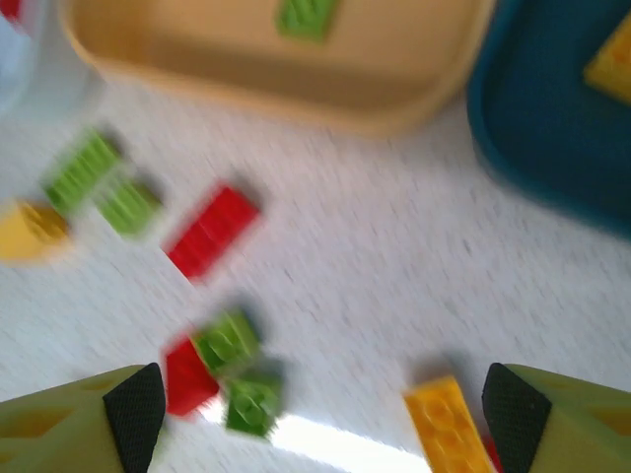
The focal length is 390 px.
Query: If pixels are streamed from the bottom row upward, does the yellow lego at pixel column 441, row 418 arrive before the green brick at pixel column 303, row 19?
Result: yes
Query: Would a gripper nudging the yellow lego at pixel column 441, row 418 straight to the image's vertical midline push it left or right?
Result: left
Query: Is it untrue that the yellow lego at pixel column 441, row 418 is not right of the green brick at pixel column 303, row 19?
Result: yes
